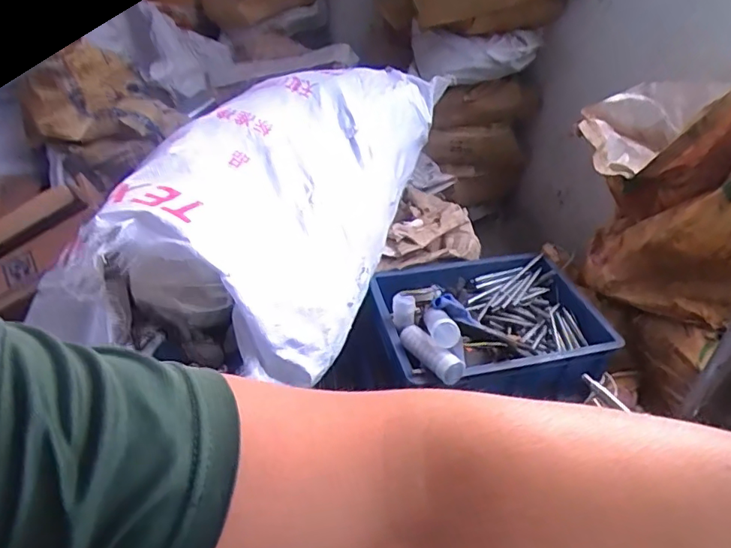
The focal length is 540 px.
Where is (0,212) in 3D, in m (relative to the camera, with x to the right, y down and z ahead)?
(-0.884, -0.148, 1.303)

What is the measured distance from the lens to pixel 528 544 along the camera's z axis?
22.6 centimetres

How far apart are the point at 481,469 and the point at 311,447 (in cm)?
7.2

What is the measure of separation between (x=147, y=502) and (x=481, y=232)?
65.55 inches

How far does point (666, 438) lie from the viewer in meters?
0.241

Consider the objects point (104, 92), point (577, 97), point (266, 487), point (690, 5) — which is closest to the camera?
point (266, 487)

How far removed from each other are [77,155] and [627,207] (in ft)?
4.449

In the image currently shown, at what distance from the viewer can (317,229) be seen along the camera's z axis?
34.99 inches

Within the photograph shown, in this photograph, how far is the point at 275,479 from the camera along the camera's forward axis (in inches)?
8.76

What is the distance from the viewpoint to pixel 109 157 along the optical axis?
137.4 centimetres

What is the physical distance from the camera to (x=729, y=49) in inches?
45.09

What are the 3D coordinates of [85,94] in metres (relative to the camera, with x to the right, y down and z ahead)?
(-0.717, -0.459, 1.380)

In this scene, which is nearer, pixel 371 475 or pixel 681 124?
pixel 371 475

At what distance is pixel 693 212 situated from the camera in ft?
3.130

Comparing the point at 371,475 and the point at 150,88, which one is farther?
the point at 150,88

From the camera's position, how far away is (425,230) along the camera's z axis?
1.170 m

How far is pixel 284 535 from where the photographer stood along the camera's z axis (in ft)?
0.735

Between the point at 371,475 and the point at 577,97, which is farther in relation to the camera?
the point at 577,97

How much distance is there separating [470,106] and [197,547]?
1570mm

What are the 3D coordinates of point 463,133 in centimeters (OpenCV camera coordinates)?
(30.2, -43.2, 166.1)

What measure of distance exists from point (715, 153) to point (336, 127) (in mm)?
679

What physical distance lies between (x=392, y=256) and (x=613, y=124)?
0.531 meters

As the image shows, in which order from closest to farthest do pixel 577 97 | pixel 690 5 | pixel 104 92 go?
pixel 690 5 → pixel 104 92 → pixel 577 97
